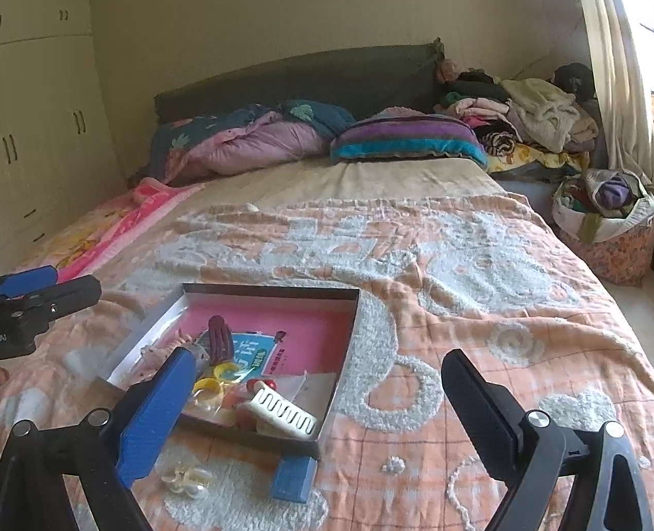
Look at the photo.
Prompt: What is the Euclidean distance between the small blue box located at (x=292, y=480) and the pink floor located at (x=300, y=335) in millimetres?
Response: roughly 204 mm

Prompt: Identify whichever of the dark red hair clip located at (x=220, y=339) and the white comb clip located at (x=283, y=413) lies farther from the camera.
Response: the dark red hair clip

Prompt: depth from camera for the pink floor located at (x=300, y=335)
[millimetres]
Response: roughly 400 mm

